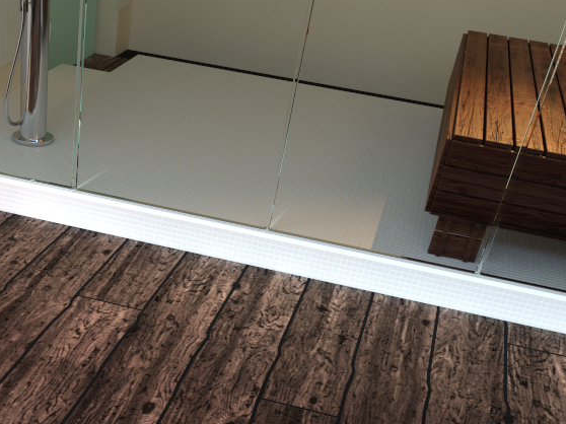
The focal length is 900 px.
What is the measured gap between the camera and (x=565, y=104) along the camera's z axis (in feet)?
8.63

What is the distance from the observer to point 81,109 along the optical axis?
2.92 m

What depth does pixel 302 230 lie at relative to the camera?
2950 millimetres

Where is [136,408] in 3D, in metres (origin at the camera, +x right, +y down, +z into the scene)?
(-0.36, 0.49, 2.19)

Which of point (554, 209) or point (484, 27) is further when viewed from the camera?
point (554, 209)

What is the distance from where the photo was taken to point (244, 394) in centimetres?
232

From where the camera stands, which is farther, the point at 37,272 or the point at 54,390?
the point at 37,272

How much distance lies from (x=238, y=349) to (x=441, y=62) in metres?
0.99

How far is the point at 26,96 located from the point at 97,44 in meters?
0.32

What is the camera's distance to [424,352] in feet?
8.74

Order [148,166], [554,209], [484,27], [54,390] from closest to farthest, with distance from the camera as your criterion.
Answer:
[54,390], [484,27], [554,209], [148,166]

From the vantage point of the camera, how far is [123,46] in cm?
281

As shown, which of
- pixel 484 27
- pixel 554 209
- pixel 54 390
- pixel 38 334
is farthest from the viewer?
pixel 554 209

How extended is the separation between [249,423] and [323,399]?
0.24 metres

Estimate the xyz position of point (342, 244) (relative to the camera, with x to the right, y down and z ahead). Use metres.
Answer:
(0.19, 0.11, 2.94)

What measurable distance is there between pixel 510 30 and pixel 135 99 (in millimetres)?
1126

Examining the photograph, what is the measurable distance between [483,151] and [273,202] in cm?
66

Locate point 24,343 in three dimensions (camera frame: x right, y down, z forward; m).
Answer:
(-0.70, 0.35, 2.38)

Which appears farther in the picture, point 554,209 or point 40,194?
point 40,194

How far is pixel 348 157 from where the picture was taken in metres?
2.81

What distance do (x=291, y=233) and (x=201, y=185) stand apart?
335 millimetres

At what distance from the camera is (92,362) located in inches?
92.3

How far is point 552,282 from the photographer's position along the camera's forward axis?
286cm
